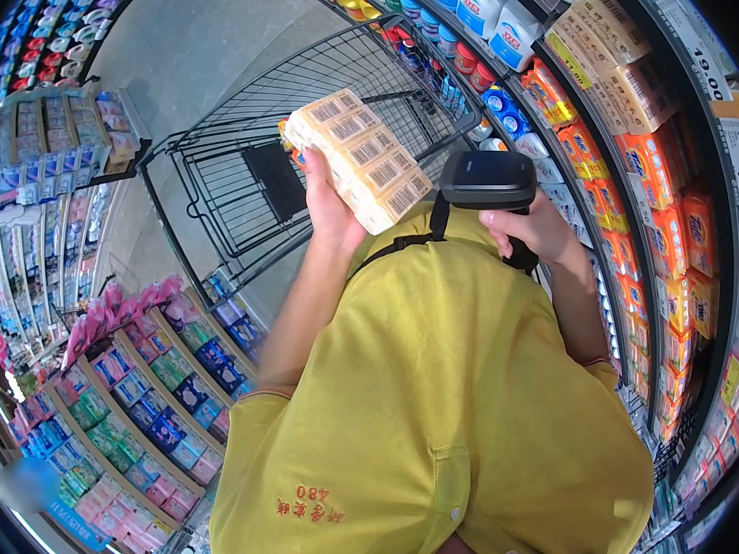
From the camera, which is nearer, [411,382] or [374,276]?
[411,382]

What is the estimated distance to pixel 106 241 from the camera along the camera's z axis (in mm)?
1945

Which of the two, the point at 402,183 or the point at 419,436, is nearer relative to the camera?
the point at 419,436

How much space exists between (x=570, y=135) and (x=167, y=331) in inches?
65.39

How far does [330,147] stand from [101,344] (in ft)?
4.506

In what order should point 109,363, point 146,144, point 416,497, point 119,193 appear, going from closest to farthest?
point 416,497 → point 109,363 → point 146,144 → point 119,193

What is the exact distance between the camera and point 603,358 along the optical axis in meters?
0.287

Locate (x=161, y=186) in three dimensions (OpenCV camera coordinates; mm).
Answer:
(-1711, -762, 1800)

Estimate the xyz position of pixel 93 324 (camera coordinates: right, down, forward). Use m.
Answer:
(-1.187, 0.205, 0.770)

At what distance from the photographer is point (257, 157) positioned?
789 mm

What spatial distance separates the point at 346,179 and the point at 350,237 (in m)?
0.077

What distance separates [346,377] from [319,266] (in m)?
0.156

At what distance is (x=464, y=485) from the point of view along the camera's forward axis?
0.142m

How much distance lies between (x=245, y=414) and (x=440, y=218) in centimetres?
35.4

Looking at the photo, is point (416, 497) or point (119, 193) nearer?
point (416, 497)

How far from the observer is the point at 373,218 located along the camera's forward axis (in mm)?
319

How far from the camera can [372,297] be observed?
0.305 metres

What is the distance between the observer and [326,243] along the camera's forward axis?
33.7 cm

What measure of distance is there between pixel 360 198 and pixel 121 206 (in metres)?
2.729

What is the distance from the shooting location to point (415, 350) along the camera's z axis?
23.9 cm

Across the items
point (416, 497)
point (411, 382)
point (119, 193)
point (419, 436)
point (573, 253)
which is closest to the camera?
point (416, 497)

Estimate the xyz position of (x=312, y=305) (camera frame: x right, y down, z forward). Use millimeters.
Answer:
(-72, 36, 355)

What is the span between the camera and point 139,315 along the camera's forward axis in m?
1.026
